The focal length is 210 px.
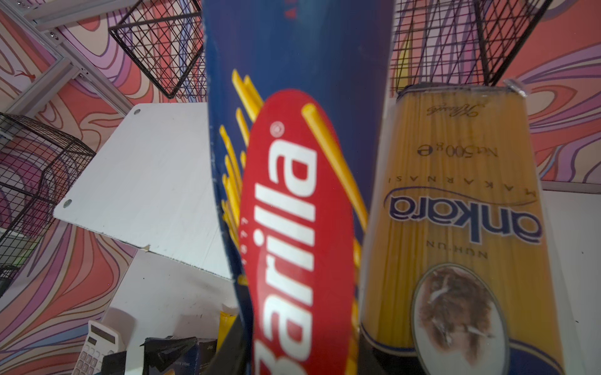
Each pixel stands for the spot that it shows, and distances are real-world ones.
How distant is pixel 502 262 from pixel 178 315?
0.630 m

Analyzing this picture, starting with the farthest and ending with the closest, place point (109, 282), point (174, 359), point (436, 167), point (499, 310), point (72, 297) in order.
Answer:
1. point (109, 282)
2. point (72, 297)
3. point (174, 359)
4. point (436, 167)
5. point (499, 310)

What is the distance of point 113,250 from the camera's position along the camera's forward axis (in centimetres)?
65.8

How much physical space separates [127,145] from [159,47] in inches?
10.58

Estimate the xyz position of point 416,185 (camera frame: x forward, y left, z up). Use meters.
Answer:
(0.143, -0.088, 0.001)

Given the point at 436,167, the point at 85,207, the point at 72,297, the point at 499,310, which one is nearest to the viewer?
the point at 499,310

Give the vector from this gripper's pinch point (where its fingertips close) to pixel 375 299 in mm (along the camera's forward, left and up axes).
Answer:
(31, -53, -13)

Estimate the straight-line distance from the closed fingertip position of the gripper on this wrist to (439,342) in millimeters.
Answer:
78

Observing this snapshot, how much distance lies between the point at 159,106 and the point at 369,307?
385 millimetres

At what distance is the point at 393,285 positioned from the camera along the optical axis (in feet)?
0.401

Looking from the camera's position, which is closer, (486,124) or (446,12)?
(486,124)

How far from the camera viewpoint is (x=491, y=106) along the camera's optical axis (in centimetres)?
15.4

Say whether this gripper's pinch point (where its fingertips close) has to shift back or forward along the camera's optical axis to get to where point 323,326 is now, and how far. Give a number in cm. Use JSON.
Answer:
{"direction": "back", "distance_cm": 4.0}

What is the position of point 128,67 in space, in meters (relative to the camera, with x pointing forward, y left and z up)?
(0.526, 0.399, 0.281)

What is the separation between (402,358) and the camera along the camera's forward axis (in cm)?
10.5

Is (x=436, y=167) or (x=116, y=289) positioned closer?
(x=436, y=167)

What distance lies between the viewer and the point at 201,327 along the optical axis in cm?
50.0

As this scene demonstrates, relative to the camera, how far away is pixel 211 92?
73mm

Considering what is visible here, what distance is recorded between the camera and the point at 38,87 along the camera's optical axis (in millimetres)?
467

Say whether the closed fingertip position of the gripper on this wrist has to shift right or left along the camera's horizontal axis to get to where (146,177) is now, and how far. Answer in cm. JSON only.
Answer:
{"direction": "left", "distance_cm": 17.8}

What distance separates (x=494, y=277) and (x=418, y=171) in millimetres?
68

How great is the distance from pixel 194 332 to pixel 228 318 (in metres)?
0.100

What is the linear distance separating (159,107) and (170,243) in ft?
0.768

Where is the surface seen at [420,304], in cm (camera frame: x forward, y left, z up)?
(11.2, -7.1, -5.9)

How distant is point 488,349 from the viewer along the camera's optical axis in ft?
0.315

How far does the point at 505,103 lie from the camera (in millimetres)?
154

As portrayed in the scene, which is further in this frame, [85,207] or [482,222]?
[85,207]
